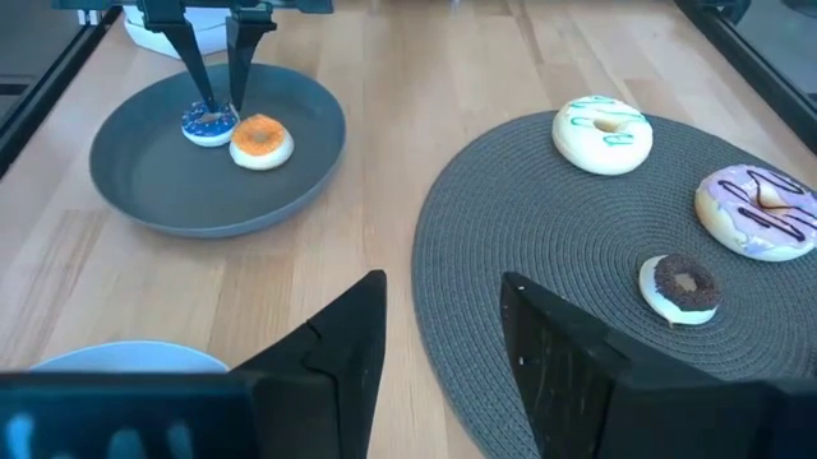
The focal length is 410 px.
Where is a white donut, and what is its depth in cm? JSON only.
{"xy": [600, 133], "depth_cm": 34.7}
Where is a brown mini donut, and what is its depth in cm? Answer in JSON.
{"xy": [679, 283], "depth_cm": 27.4}
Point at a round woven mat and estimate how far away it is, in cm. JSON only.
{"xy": [536, 230], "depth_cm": 31.8}
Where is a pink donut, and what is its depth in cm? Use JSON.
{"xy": [762, 207], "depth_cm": 30.7}
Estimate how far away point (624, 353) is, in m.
0.065
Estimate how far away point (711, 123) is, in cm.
41.8
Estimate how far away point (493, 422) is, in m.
0.232
